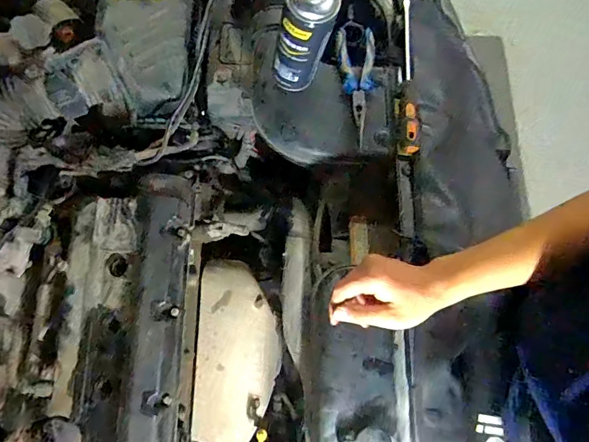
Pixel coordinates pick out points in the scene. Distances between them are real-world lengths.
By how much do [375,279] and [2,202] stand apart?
0.575 metres

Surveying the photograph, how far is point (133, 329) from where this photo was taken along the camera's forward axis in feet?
2.080

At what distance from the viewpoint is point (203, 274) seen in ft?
2.499

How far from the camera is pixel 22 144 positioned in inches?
25.40

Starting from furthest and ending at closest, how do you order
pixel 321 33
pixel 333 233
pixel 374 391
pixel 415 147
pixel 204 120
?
pixel 204 120, pixel 333 233, pixel 415 147, pixel 374 391, pixel 321 33

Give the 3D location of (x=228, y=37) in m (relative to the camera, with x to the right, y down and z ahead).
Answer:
(-0.125, -0.344, 0.768)

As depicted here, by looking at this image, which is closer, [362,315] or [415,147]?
[362,315]

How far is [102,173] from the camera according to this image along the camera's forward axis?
69.5 cm

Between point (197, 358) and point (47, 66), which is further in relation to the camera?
point (197, 358)

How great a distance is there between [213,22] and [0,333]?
624mm

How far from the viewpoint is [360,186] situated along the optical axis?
68.6cm

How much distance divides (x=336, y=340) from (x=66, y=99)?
0.550 meters

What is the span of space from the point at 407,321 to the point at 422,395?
0.396 ft

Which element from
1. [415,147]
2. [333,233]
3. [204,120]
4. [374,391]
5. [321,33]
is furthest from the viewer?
[204,120]

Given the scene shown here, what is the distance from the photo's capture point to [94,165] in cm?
69.5

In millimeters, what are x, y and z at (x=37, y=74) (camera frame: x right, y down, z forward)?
(-397, -226, 611)

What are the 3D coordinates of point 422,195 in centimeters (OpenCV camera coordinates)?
(18.2, -3.8, 62.8)

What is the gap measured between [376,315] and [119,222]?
0.423 meters

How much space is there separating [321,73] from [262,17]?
0.140 metres

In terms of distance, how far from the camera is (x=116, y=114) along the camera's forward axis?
0.699 meters

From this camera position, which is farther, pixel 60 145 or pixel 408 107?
pixel 60 145

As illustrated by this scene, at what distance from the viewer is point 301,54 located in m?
0.530

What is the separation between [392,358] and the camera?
1.883 ft
